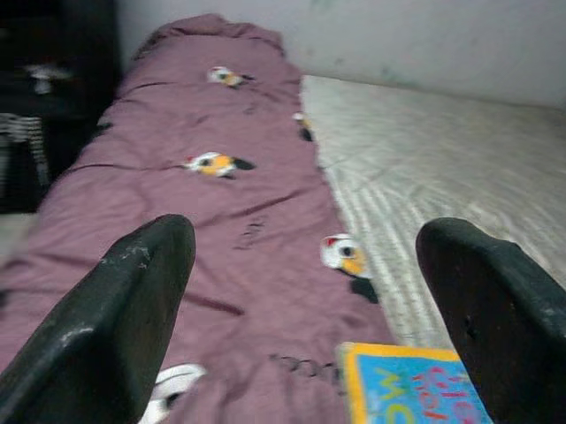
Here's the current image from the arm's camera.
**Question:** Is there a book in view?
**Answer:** Yes.

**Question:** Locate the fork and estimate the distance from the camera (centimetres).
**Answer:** There isn't a fork in this view.

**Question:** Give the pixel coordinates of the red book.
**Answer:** There isn't a red book in this view.

